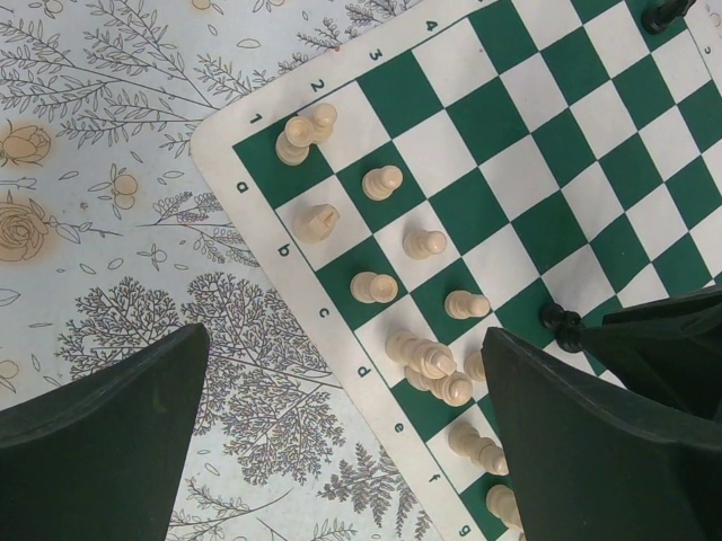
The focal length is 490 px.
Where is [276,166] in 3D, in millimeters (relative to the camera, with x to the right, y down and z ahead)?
(-42, -52, 244)

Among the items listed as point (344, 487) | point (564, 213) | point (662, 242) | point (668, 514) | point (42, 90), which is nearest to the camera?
point (668, 514)

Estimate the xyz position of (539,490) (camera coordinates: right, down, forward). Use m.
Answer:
(0.039, 0.049, 0.106)

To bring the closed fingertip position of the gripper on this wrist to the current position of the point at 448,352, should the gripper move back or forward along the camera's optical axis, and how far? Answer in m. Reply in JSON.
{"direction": "forward", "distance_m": 0.066}

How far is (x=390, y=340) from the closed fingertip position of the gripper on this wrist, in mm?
109

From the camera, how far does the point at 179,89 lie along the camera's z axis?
0.233 meters

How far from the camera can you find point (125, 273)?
0.736 ft

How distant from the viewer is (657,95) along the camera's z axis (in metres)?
0.310

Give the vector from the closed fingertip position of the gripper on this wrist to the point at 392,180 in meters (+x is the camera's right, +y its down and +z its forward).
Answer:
(0.019, -0.064, 0.088)

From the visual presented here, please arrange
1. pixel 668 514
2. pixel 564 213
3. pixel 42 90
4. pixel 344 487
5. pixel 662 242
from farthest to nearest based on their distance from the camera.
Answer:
1. pixel 662 242
2. pixel 564 213
3. pixel 344 487
4. pixel 42 90
5. pixel 668 514

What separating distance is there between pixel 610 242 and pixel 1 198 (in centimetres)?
32.5

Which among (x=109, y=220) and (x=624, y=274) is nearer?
(x=109, y=220)

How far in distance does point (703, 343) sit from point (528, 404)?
0.397ft

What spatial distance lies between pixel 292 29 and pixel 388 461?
0.759 feet

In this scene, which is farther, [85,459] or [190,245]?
[190,245]

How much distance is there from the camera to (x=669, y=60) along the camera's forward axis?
31.3 cm

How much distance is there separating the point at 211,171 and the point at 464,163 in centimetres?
13.6

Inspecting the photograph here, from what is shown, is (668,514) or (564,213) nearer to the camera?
(668,514)

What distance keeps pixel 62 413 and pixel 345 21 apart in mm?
238

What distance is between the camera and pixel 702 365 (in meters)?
0.197

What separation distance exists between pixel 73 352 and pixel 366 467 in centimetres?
15.4

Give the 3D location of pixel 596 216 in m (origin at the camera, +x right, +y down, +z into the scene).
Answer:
(0.143, -0.032, 0.295)

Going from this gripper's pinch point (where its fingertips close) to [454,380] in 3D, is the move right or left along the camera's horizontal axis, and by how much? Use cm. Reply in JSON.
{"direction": "right", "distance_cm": 4.6}

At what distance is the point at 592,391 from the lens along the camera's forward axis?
3.69 inches

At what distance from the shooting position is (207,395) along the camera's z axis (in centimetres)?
23.4

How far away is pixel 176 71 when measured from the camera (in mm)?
232

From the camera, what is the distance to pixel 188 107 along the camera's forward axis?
23.3 cm
